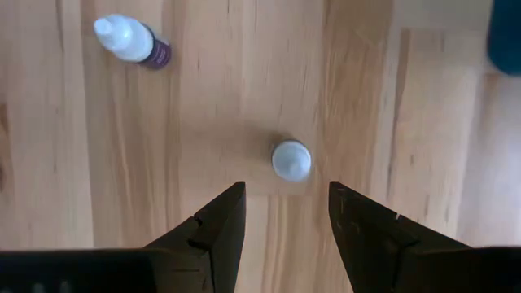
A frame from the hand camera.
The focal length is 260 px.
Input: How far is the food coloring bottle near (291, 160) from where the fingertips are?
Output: 0.5 in
